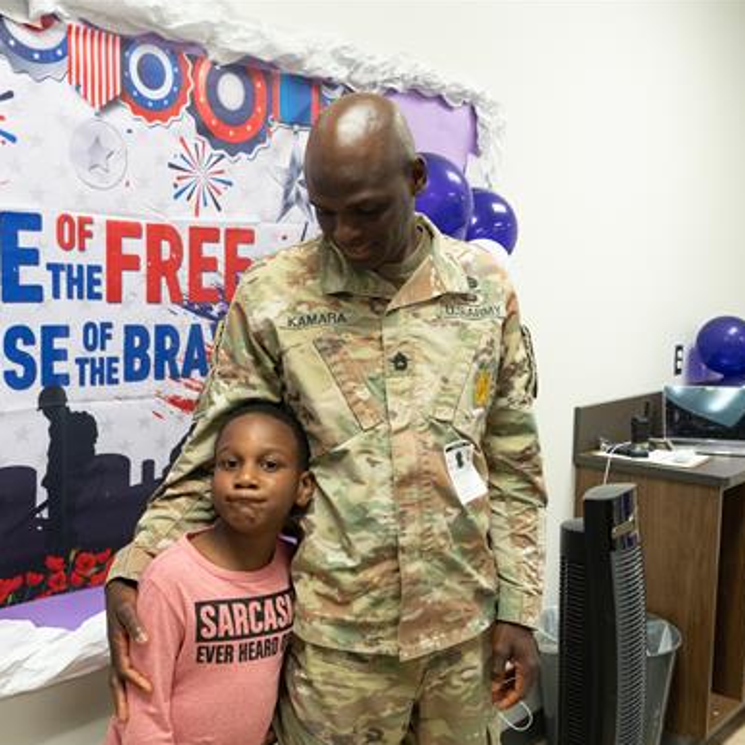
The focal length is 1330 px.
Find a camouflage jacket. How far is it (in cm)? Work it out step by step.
Location: (383, 444)
Edge pixels: (321, 240), (441, 645)
Size in the image = √((441 - 321)² + (645 - 240)²) = 422 px
Real size ≈ 64.6 cm
Distance = focal length × real size / size in the image = 1330 × 64.6 / 422 = 203.6 cm
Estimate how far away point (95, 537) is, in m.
2.43
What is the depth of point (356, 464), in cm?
200.5
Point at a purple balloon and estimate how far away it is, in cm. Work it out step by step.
Location: (446, 195)
Edge pixels: (433, 153), (456, 238)
Size in the image = √((456 - 433)² + (238 - 153)²) = 88 px
Real size ≈ 17.7 cm
Distance = focal length × real size / size in the image = 1330 × 17.7 / 88 = 267.5 cm
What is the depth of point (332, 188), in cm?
188.9
